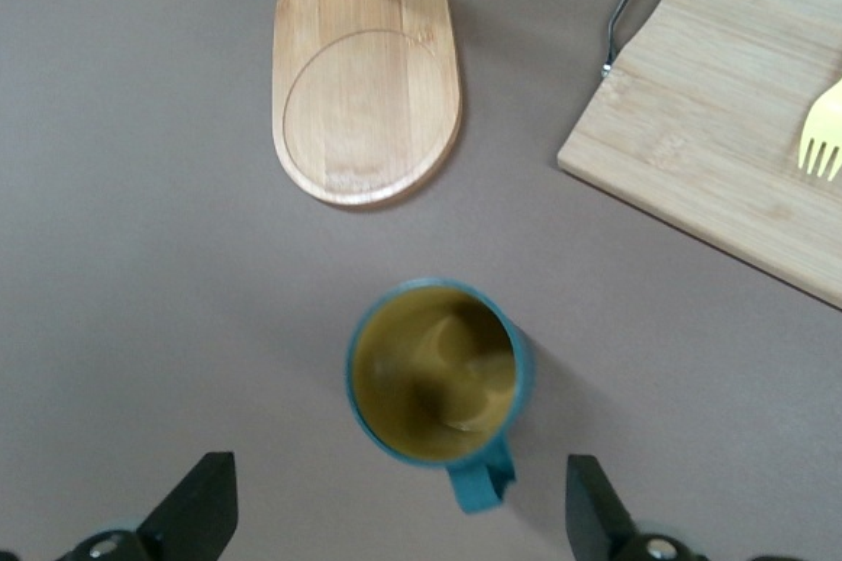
How far away from the viewer does the cup at [439, 370] sit (millimetres)? Tell me briefly. -> 345 millimeters from the camera.
How far away from the viewer does the cutting board at [687, 134] sit (millimetres)? Tell me briefly. -> 318 millimeters from the camera.
Is the cup at [439, 370] found on the right side of the jaws from the camera's view? Return a boolean. -> True
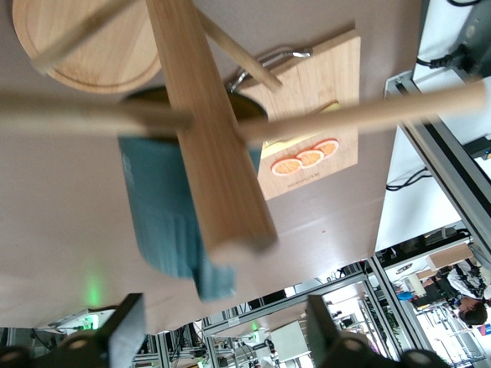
How far away from the viewer does the cutting board at [323, 81] sit (millimetres)? Tell me briefly. -> 445 millimeters from the camera.
Is the cutting board at [323, 81] found on the right side of the jaws from the camera's view? Return a boolean. -> True
